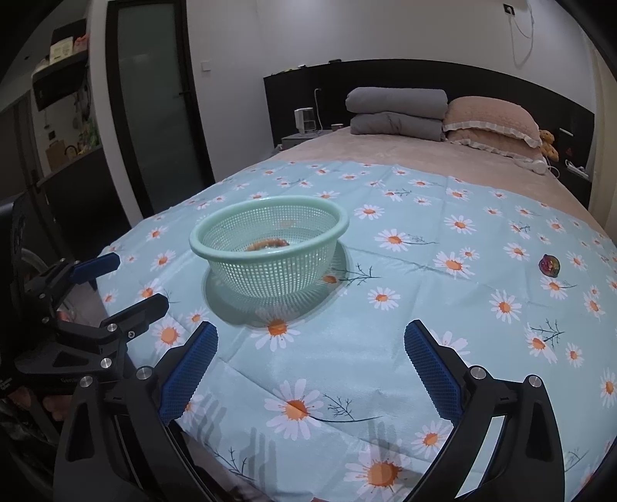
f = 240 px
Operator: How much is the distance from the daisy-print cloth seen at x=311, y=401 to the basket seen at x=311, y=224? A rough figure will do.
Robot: roughly 26 centimetres
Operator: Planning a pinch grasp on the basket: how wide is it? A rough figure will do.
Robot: roughly 14 centimetres
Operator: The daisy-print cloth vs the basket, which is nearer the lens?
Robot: the daisy-print cloth
